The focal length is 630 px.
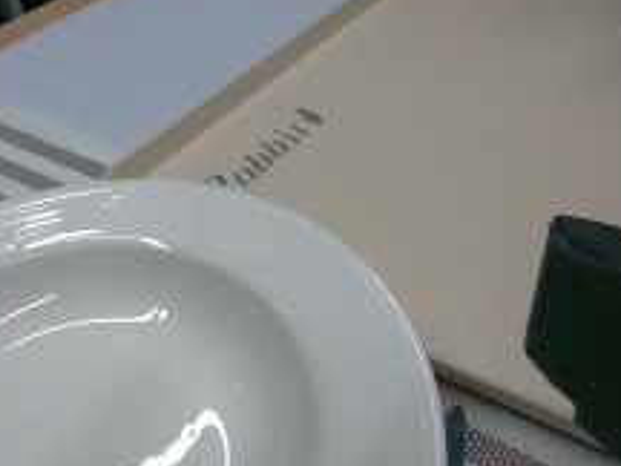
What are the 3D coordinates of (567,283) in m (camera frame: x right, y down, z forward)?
(0.033, 0.007, 0.088)

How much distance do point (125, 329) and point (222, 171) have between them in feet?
0.362

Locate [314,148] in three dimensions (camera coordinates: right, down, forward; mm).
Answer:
(1, -41, 313)

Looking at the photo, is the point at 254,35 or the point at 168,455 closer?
the point at 168,455

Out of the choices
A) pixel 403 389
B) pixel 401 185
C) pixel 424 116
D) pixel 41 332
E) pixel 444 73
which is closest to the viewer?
pixel 403 389

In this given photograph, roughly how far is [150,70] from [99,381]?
0.841 feet

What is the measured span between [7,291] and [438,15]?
1.081ft

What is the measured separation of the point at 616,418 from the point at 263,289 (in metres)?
0.131

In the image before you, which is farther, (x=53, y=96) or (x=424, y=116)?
(x=53, y=96)

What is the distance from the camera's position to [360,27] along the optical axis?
0.424 metres

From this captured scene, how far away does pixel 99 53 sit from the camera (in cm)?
42.8

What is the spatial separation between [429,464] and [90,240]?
0.145 metres

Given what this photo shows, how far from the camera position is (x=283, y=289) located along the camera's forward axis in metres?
0.199

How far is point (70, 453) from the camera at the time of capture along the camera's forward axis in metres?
0.180

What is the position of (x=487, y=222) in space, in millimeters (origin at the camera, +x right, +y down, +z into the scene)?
(69, -4, 264)

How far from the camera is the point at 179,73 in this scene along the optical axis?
0.393 metres

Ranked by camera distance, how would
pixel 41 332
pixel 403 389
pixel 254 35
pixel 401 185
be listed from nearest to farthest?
pixel 403 389 < pixel 41 332 < pixel 401 185 < pixel 254 35

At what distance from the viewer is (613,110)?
326 mm

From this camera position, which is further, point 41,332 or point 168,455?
point 41,332

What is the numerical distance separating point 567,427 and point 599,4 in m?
0.328

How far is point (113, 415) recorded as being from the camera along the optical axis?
190 mm

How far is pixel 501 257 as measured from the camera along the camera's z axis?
9.74 inches

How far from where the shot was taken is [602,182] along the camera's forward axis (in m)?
0.282
